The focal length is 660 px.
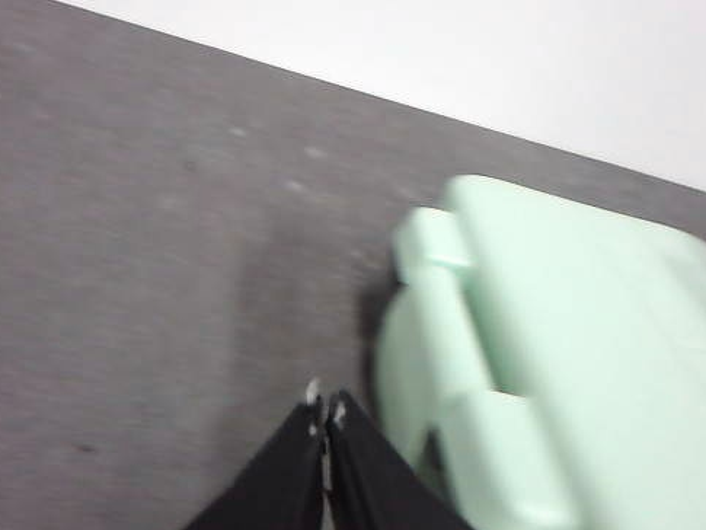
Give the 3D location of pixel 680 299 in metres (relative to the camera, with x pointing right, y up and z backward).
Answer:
(0.147, -0.015, -0.305)

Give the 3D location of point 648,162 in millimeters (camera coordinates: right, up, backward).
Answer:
(347, 121, -795)

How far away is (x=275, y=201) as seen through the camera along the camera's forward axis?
1.459 feet

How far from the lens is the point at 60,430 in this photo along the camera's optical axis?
24.5 centimetres

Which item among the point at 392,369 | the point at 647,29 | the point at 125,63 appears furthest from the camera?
the point at 647,29

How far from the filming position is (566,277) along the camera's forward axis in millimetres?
288

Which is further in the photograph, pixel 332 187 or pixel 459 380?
pixel 332 187

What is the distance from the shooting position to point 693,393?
0.241 metres

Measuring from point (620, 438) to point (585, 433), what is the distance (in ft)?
0.036

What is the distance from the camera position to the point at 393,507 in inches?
3.21

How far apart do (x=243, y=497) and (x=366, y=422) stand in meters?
0.027

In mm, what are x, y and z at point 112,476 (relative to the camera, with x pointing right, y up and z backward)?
(-86, -76, -237)

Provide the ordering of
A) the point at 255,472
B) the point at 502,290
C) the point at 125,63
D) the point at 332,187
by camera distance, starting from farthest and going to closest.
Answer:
the point at 125,63, the point at 332,187, the point at 502,290, the point at 255,472

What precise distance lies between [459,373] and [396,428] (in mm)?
49

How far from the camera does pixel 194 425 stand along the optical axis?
0.879ft

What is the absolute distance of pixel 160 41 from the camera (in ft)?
2.095

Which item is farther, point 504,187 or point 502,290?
point 504,187

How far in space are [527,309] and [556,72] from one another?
53.7 cm

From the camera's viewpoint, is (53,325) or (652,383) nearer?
(652,383)

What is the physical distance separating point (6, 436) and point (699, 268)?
1.063 ft

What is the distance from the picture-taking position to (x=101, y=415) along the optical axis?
256 mm

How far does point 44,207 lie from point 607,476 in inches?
11.90

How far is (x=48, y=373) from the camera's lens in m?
0.264
